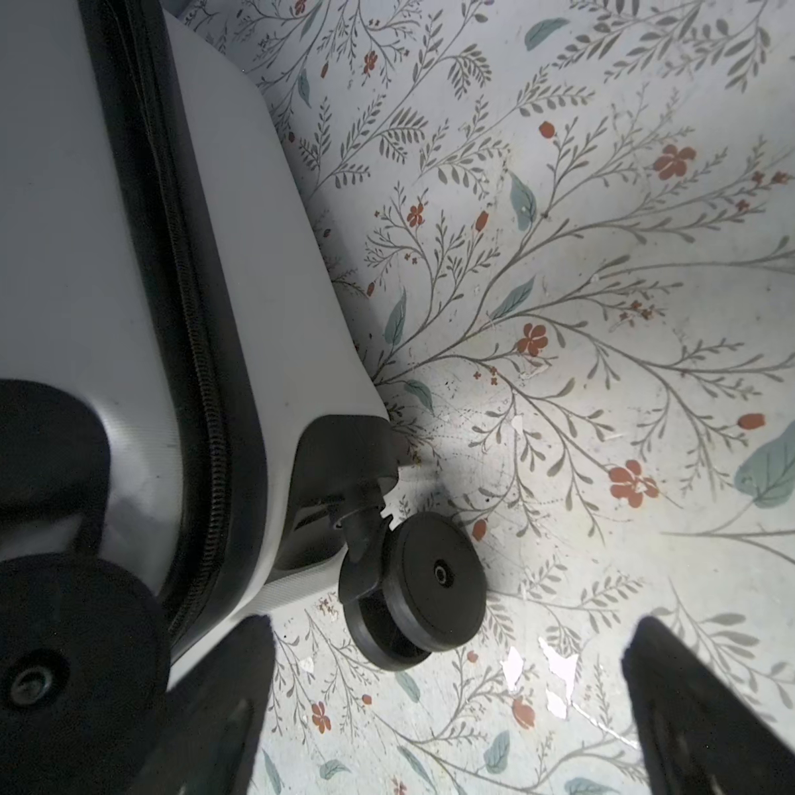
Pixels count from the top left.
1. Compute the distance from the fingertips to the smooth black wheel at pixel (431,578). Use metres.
0.105
